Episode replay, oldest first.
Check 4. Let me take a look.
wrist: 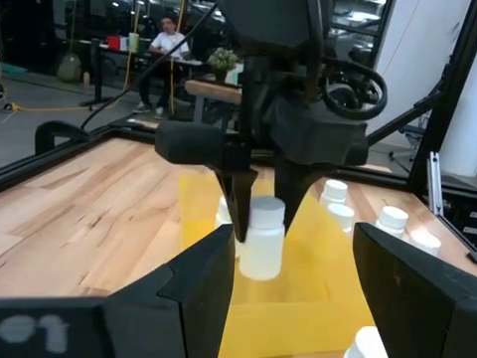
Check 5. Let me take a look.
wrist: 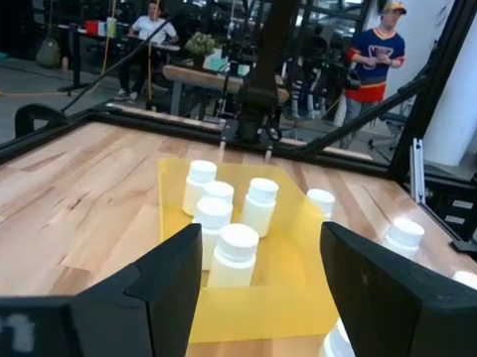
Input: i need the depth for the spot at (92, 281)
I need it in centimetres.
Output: 29.9
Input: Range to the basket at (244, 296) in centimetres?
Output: 24.2
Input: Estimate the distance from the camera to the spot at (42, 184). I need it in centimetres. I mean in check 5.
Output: 44.1
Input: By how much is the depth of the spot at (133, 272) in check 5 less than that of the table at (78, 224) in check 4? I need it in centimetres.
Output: 35.0
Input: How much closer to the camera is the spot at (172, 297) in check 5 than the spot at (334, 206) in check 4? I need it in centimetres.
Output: 34.8
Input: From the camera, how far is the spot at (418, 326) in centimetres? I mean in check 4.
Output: 6.4
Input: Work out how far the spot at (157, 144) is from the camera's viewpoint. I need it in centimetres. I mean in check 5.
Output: 67.5
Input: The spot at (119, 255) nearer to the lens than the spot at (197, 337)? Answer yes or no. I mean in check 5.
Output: no
